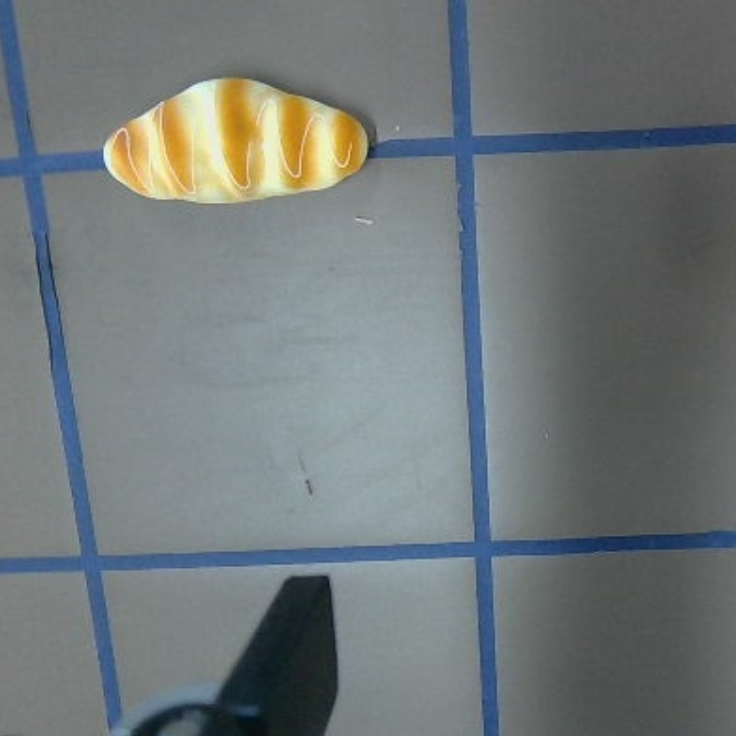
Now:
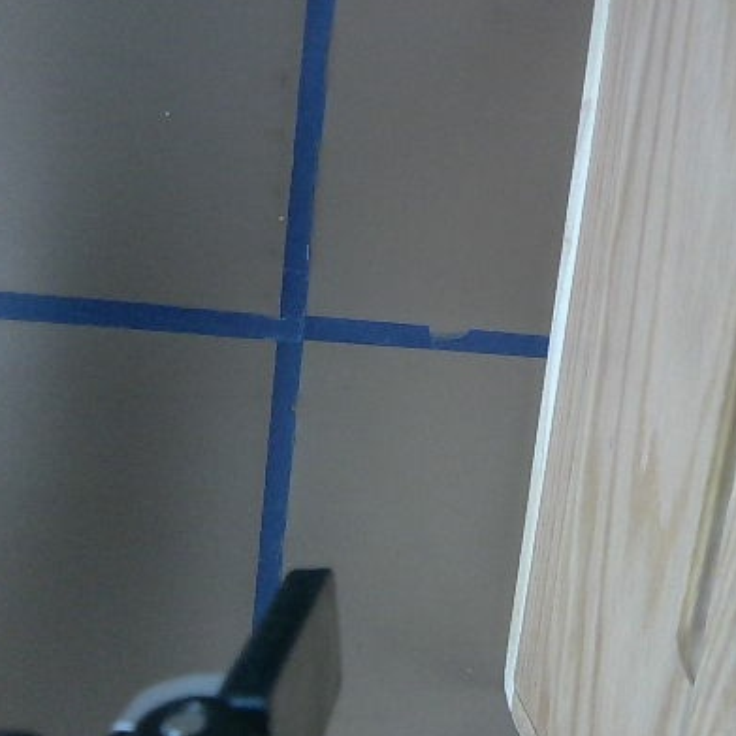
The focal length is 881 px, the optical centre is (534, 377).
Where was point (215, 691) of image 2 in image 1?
on the gripper
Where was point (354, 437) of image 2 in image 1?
out of view
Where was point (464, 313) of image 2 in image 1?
out of view
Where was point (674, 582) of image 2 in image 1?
out of view
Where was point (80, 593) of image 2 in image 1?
out of view
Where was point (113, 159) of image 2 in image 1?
out of view
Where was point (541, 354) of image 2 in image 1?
out of view
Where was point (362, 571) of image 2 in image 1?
out of view
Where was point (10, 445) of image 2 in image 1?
[725, 229]
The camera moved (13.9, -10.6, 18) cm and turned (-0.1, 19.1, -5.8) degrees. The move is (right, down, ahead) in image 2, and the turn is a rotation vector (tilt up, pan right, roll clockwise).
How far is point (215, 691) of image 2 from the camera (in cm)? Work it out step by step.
In image 1: it moves with the camera, so can't triangulate
Depth: about 10.9 cm
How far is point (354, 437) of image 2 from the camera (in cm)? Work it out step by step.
In image 1: out of view, so can't triangulate
Depth: about 35.8 cm
